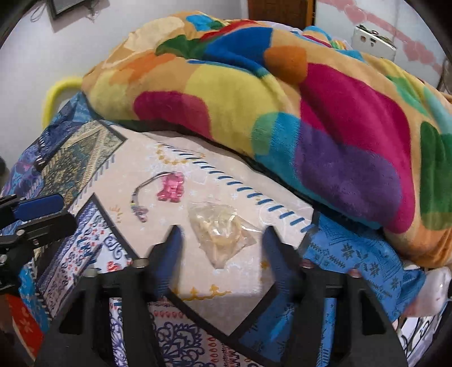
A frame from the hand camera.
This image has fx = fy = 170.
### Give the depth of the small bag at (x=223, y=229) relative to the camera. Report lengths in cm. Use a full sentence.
The camera sees the small bag at (x=223, y=229) at a depth of 12.7 cm.

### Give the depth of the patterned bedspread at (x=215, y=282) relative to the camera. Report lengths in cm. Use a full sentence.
The camera sees the patterned bedspread at (x=215, y=282) at a depth of 10.9 cm.

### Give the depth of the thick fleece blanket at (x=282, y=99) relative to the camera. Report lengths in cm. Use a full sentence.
The camera sees the thick fleece blanket at (x=282, y=99) at a depth of 15.5 cm.

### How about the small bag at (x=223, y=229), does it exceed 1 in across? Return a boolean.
True

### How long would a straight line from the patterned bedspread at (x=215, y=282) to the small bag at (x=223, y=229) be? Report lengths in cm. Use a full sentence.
As the crow flies, the patterned bedspread at (x=215, y=282) to the small bag at (x=223, y=229) is 4.0 cm.

